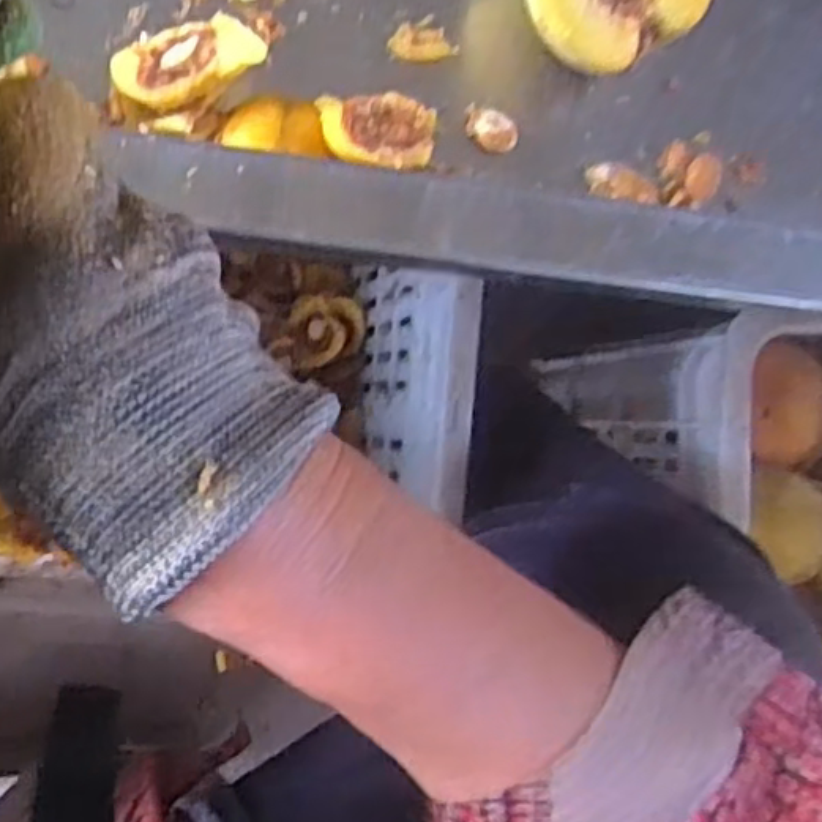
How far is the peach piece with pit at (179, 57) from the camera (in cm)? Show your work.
Opposite edges: (114, 92), (262, 38)
True span: about 5.3 cm
Span in pixels = sqrt((262 - 114)^2 + (92 - 38)^2) = 158 px
Focal length: about 950 px
Distance from the camera = focal length * true span / span in pixels = 950 * 5.3 / 158 = 31.9 cm
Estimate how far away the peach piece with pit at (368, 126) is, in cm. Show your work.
Opposite edges: (321, 131), (436, 131)
True span: about 4.0 cm
Span in pixels = 436 - 321 = 115 px
Distance from the camera = focal length * true span / span in pixels = 950 * 4.0 / 115 = 33.0 cm
